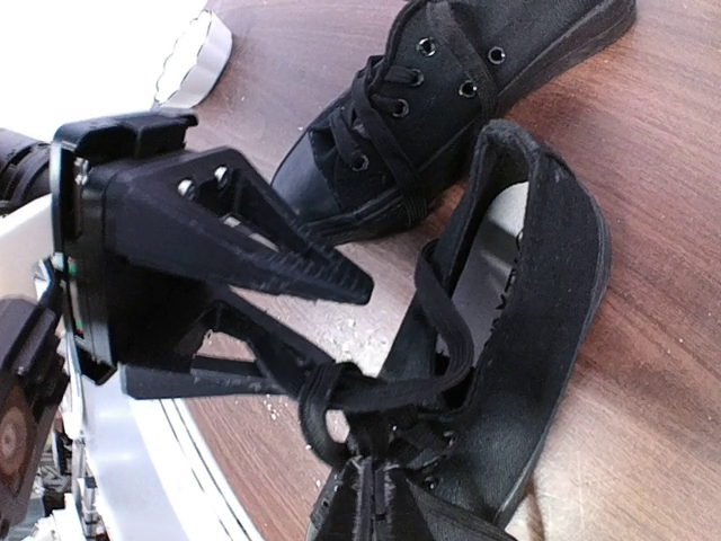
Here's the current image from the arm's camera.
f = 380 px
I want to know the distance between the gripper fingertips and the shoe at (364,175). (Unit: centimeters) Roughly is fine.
13 cm
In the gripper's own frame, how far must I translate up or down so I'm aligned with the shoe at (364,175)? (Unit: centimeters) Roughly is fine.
up by 6 cm
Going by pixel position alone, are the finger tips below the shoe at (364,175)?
yes
